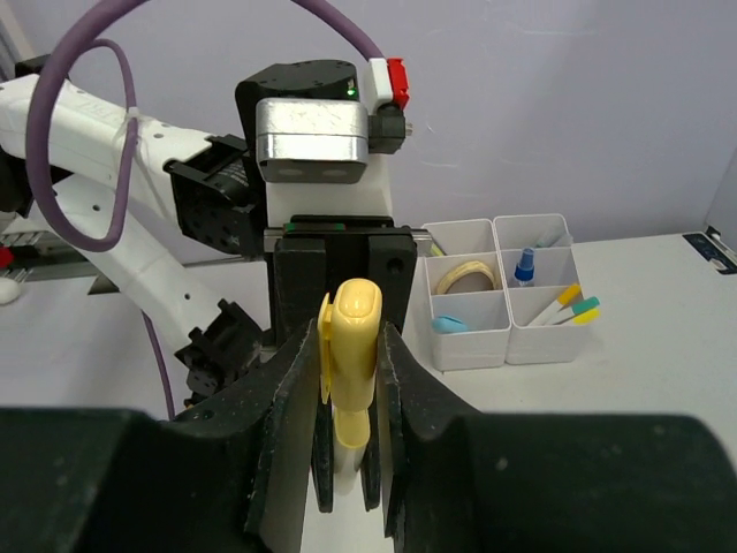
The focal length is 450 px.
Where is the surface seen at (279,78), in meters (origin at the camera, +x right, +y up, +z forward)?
(-0.048, 0.109, 0.239)

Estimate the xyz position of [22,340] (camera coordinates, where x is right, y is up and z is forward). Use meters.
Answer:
(-0.547, -0.090, 0.704)

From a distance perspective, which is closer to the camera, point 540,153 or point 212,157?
point 212,157

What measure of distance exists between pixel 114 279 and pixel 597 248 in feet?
2.343

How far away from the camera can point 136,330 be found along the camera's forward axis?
2.289 feet

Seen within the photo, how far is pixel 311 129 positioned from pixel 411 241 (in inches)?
2.66

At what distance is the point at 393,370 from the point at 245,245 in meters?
0.233

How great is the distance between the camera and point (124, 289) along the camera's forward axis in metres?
0.452

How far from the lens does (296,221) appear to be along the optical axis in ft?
0.679

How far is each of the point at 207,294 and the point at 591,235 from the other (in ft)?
2.217

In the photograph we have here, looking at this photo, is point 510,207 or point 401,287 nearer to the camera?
point 401,287

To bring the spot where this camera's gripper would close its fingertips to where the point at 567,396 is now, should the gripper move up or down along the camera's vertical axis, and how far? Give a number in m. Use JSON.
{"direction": "down", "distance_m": 0.121}

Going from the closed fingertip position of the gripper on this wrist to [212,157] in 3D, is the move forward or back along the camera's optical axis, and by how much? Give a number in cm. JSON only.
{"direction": "forward", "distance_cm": 17.2}

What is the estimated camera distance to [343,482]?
20.5 centimetres

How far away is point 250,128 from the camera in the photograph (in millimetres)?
269

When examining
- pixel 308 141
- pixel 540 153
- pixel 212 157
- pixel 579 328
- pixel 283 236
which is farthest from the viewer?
pixel 540 153

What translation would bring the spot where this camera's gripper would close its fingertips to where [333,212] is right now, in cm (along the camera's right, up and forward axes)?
(-1.0, 4.9, 6.1)

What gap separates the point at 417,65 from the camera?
0.627m

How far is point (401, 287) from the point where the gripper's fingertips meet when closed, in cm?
6.2

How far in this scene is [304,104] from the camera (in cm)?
16.0

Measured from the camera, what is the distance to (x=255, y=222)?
0.974 ft

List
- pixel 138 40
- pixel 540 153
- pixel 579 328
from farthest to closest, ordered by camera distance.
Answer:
pixel 540 153, pixel 138 40, pixel 579 328

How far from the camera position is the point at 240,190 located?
0.301 meters

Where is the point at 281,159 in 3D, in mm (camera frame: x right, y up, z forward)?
(-31, 44, 159)

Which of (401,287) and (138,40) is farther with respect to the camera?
(138,40)

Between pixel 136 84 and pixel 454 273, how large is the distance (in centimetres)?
51.5

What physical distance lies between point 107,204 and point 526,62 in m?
0.564
